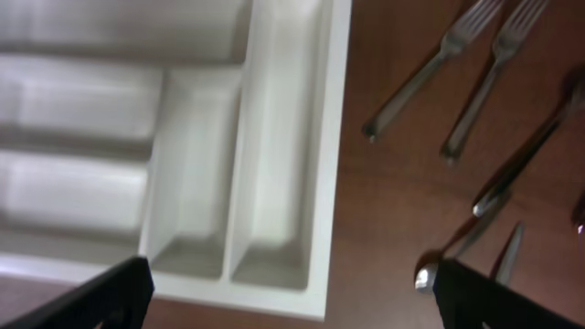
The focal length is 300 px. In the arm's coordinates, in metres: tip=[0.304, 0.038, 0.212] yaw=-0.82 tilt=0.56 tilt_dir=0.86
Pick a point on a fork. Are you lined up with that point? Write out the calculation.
Fork: at (472, 22)
Where the gripper would land: (304, 224)
Error right in the image: about 0.183 m
Error up in the image: about 0.216 m
Image right, in the arm's axes = (cos(yaw), sin(yaw)) = (cos(-0.82), sin(-0.82)) = (0.682, -0.731)
Image up, in the arm's axes = (-sin(yaw), cos(yaw)) = (0.731, 0.682)
Move = error right * image right + error up * image up = 0.183 * (0.682, -0.731) + 0.216 * (0.731, 0.682) = (0.283, 0.014) m
New position = tip + move = (0.304, 0.038) + (0.283, 0.014) = (0.587, 0.052) m
Distance to move = sqrt(0.283^2 + 0.014^2) = 0.283 m
Lined up (within 0.02 m)? 0.283 >= 0.02, so no
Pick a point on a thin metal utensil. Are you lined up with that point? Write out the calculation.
Thin metal utensil: at (573, 105)
Where the gripper would land: (304, 224)
Error right in the image: about 0.276 m
Error up in the image: about 0.121 m
Image right, in the arm's axes = (cos(yaw), sin(yaw)) = (cos(-0.82), sin(-0.82)) = (0.682, -0.731)
Image up, in the arm's axes = (-sin(yaw), cos(yaw)) = (0.731, 0.682)
Move = error right * image right + error up * image up = 0.276 * (0.682, -0.731) + 0.121 * (0.731, 0.682) = (0.277, -0.119) m
New position = tip + move = (0.304, 0.038) + (0.277, -0.119) = (0.581, -0.081) m
Distance to move = sqrt(0.277^2 + (-0.119)^2) = 0.301 m
Lined up (within 0.02 m)? 0.301 >= 0.02, so no
